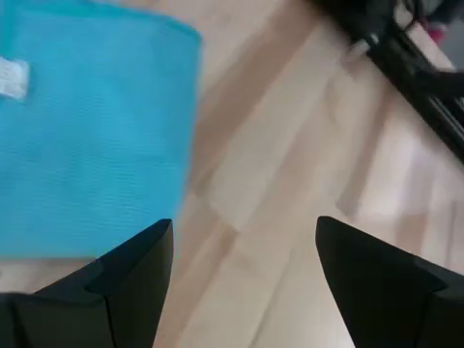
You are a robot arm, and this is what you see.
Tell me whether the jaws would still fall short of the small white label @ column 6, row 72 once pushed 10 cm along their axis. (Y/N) N
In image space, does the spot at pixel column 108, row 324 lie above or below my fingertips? Below
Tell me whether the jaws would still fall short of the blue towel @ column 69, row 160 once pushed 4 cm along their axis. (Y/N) Y
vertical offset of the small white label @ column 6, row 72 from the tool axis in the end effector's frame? Up 5.2 cm
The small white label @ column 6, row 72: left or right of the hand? Left
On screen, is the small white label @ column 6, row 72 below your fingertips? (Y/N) N
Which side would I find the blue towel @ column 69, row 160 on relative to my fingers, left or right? Left
